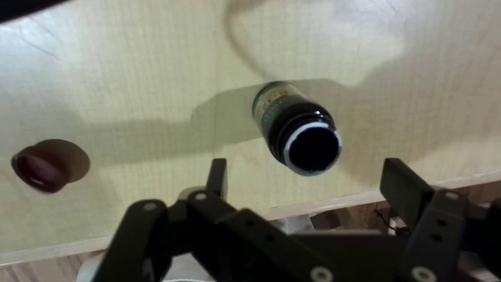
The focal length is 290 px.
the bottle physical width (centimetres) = 4.7
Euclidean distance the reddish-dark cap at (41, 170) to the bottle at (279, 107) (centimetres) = 19.1
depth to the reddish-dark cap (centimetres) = 22.4
